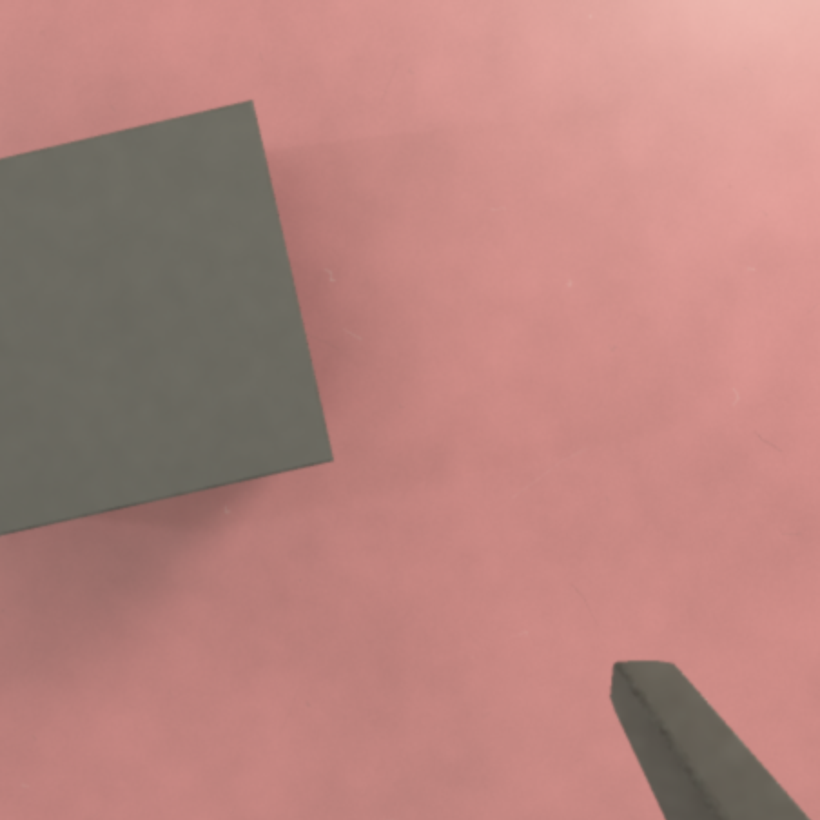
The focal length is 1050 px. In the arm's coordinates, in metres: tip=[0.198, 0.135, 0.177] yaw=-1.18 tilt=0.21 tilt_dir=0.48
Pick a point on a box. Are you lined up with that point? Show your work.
Box: at (33, 338)
Going straight down, the gripper lands at: (259, 451)
Error right in the picture ≈ -0.045 m
Error up in the picture ≈ 0.038 m
Picture right, in the arm's axes = (cos(yaw), sin(yaw)) = (cos(-1.18), sin(-1.18)) = (0.381, -0.925)
Picture up, in the arm's axes = (-sin(yaw), cos(yaw)) = (0.925, 0.381)
Move = error right × picture right + error up × picture up = -0.045 × (0.381, -0.925) + 0.038 × (0.925, 0.381) = (0.018, 0.056) m
Target = tip + move = (0.198, 0.135) + (0.018, 0.056) = (0.216, 0.191) m
Distance to move = √(0.018² + 0.056²) = 0.059 m
Lined up (within 0.02 m)? 0.059 ≥ 0.02, so no
